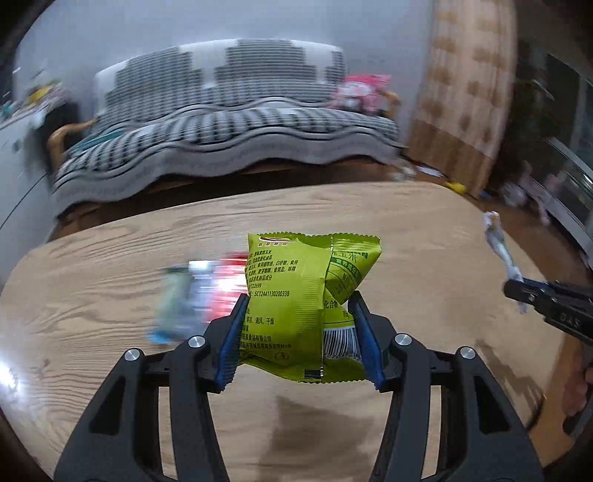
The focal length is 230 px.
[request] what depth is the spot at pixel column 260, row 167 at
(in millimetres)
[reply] Estimated at 855mm.
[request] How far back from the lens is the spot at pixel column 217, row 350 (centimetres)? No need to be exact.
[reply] Maybe 7cm.
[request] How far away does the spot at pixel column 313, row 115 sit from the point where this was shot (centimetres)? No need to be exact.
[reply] The depth is 86cm.
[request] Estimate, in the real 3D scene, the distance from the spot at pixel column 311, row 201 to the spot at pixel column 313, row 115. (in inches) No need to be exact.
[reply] Just about 26in.
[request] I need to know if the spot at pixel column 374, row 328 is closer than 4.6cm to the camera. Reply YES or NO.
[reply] NO
